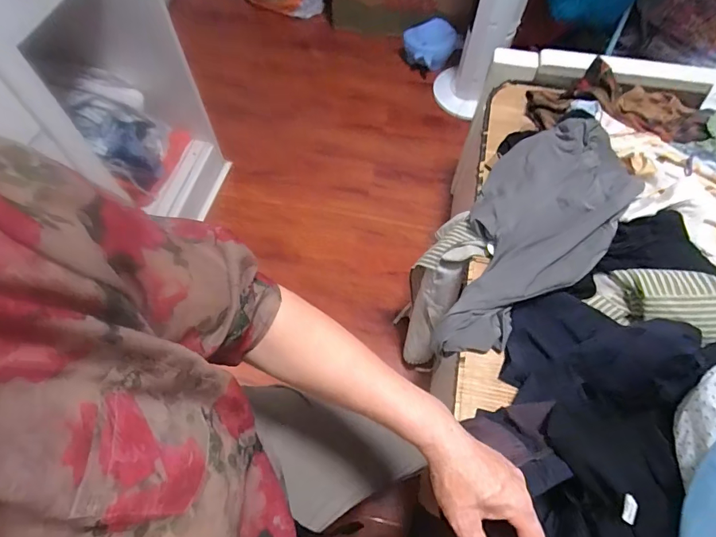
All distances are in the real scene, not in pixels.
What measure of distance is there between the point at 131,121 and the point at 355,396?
116.6cm

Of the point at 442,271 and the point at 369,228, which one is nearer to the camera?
the point at 442,271

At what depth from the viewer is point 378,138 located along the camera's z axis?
5.452ft

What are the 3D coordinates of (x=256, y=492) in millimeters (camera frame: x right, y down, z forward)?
(-87, 192, 354)

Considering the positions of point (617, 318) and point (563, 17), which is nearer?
point (617, 318)

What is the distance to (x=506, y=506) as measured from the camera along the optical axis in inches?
13.52

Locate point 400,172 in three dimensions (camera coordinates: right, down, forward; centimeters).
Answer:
(15.2, -34.0, 147.5)

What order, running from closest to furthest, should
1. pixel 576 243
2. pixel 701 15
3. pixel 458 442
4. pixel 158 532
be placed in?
pixel 158 532, pixel 458 442, pixel 576 243, pixel 701 15

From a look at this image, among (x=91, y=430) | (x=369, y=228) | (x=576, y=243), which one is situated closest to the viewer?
(x=91, y=430)

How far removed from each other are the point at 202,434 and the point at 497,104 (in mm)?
903

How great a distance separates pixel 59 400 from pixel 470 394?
55.5 cm

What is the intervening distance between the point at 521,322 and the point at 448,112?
1074 mm

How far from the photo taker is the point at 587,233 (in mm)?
648

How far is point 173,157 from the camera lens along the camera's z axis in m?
1.256

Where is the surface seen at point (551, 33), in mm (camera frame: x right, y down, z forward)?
(681, -829, 1462)

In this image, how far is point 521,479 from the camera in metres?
0.363

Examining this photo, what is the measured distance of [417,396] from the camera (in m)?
0.370

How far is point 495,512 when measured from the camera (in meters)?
0.347

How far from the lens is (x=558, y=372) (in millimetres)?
621

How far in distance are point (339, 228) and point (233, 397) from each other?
3.336 feet

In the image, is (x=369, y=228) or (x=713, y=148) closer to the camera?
(x=713, y=148)

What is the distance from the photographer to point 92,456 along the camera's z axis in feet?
0.666

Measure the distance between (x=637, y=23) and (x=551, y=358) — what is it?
62.48 inches
